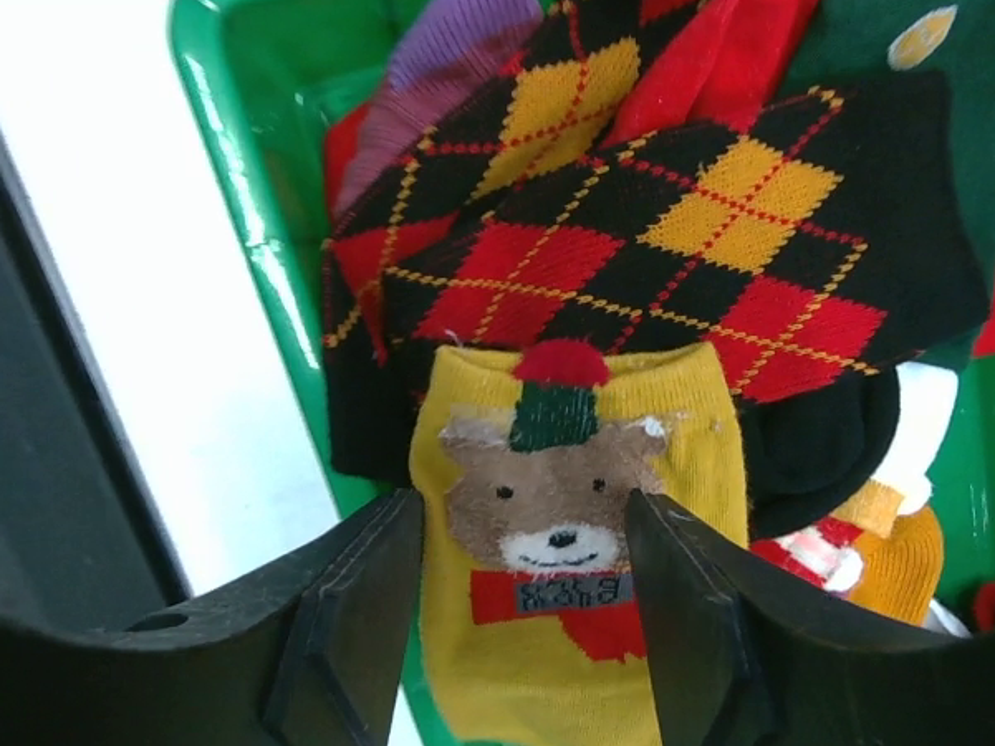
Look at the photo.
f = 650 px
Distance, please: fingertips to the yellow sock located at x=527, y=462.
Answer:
approximately 0.008 meters
